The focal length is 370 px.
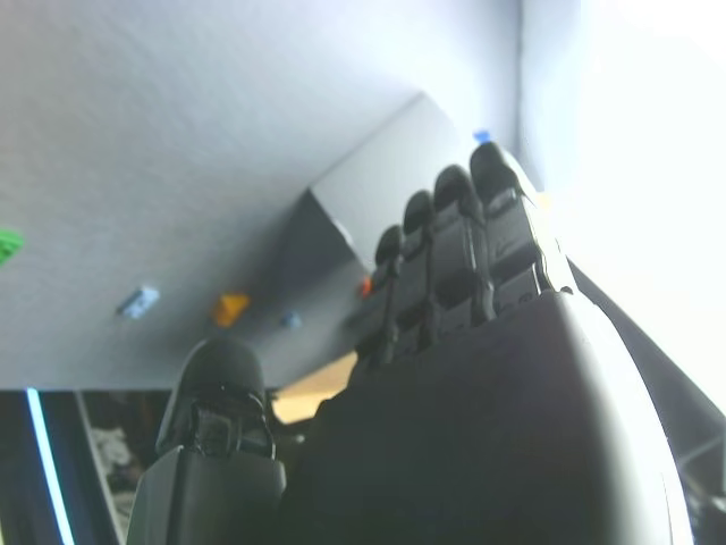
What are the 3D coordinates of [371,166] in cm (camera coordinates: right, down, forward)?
(-1.5, -11.3, 34.3)

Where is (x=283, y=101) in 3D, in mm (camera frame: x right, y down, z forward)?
(-78, -139, 277)

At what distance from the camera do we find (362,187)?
0.340m

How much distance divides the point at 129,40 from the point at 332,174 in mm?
182

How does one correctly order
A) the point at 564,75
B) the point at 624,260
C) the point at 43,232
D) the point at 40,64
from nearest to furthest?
the point at 40,64 → the point at 43,232 → the point at 564,75 → the point at 624,260

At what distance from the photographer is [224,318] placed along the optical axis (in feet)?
1.418

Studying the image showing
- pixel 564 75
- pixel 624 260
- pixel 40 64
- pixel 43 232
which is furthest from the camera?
pixel 624 260

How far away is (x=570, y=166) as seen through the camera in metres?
0.461

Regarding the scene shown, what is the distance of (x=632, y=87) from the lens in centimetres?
31.3

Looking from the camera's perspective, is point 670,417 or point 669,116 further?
point 670,417

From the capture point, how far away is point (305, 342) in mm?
658

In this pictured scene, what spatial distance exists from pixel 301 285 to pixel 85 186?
0.276 meters

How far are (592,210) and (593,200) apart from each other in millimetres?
20

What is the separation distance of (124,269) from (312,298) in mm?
255

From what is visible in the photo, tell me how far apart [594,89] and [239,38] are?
30.8 centimetres

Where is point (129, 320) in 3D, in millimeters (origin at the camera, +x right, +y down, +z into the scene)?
(-257, 31, 370)

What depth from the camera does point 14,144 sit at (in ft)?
0.666

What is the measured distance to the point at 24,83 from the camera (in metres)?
0.185

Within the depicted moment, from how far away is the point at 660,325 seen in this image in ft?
1.746

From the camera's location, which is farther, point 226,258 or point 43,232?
point 226,258

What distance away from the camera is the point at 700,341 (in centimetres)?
48.6

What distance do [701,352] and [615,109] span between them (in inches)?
14.14

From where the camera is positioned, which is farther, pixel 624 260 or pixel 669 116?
pixel 624 260
